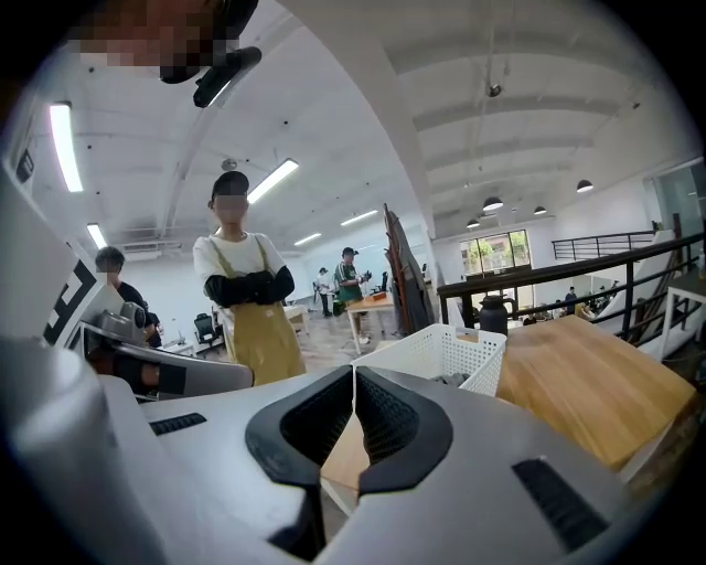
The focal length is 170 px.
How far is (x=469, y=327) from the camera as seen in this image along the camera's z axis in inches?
34.75

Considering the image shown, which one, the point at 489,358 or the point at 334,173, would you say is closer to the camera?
the point at 489,358

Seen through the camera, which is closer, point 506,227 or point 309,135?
point 309,135

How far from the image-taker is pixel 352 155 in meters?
2.83

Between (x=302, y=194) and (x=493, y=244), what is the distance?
707.2 cm

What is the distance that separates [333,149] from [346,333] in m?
3.70

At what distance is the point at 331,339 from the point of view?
336.2cm

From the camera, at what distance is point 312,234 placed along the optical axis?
5.81 meters

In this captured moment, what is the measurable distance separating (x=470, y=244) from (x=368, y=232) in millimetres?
4220

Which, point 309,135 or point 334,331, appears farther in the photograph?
point 334,331

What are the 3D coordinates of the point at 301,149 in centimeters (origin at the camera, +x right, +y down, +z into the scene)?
(-93.3, -231.7, 239.4)

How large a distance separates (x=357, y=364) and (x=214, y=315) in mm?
5914

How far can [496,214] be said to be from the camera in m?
4.91

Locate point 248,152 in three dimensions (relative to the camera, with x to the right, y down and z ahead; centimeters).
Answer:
(-175.8, -213.5, 206.6)

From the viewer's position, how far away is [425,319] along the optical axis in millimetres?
1261

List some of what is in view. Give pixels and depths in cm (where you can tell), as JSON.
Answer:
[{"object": "black railing", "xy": [551, 276]}, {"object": "person", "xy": [248, 316]}, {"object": "basket", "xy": [441, 353], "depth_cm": 50.6}]

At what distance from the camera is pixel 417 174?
1.60 meters

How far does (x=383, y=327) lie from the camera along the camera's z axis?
3467 mm
